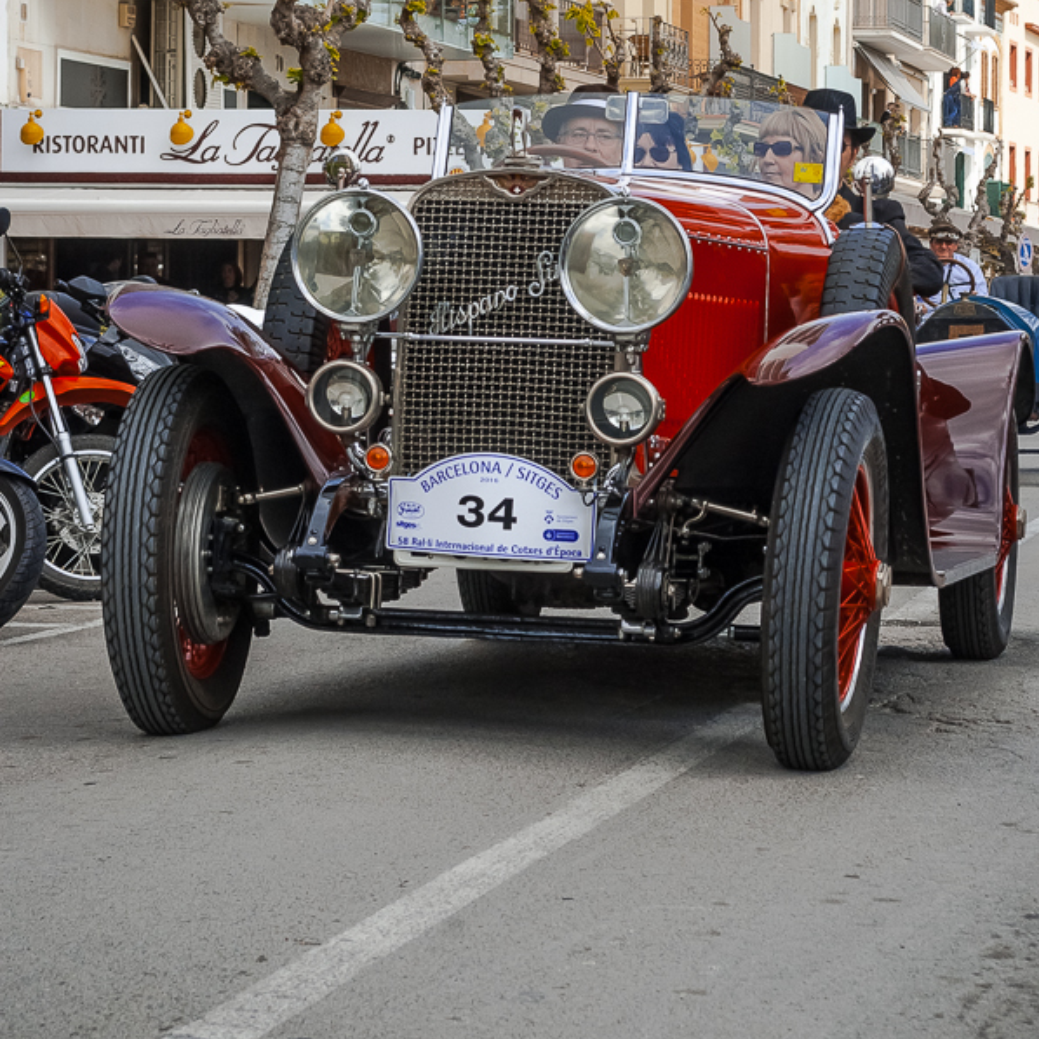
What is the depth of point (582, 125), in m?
7.883
